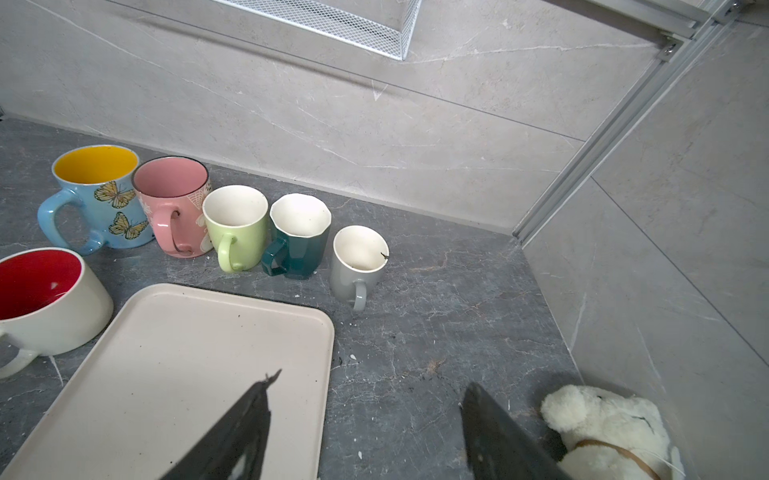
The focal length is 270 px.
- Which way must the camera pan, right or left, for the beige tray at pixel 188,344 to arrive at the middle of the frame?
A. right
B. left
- B
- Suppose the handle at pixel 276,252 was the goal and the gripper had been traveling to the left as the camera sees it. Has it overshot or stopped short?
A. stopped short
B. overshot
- A
